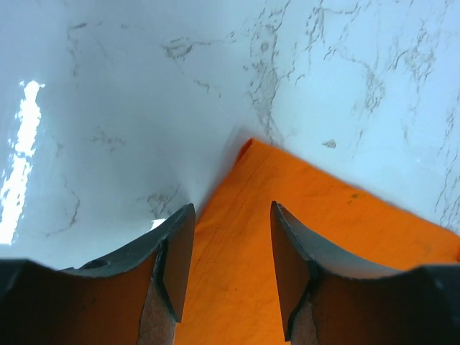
Question: gap between jaw tips and the orange cloth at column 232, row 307?
1. 9.3 cm
2. 2.1 cm
3. 1.0 cm
4. 4.4 cm
Answer: 1

